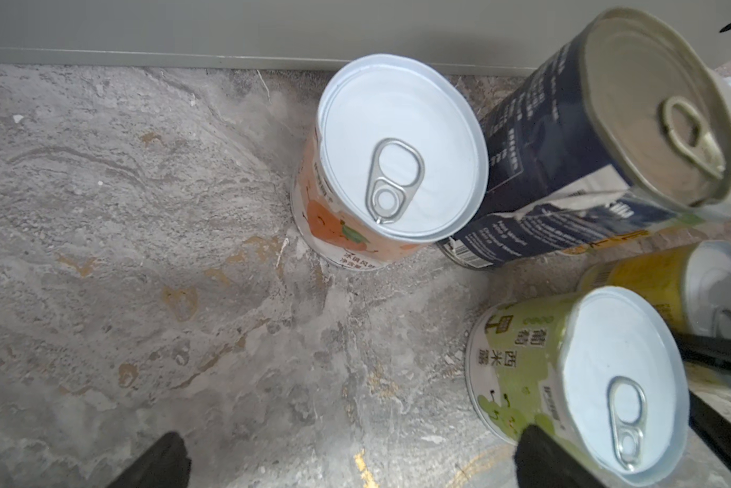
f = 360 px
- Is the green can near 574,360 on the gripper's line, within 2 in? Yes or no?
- No
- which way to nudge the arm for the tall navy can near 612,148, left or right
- Right
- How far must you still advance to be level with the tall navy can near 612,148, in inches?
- 2.0 in
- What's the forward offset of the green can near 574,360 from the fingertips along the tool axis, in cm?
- 4.9 cm
